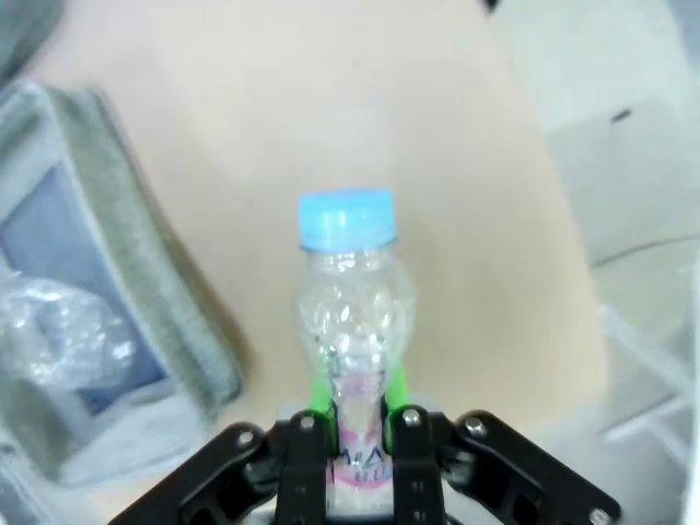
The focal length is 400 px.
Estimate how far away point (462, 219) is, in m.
0.253
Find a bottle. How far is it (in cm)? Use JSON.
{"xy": [356, 301], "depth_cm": 11.6}
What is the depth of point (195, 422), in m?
0.234
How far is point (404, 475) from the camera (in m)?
0.086
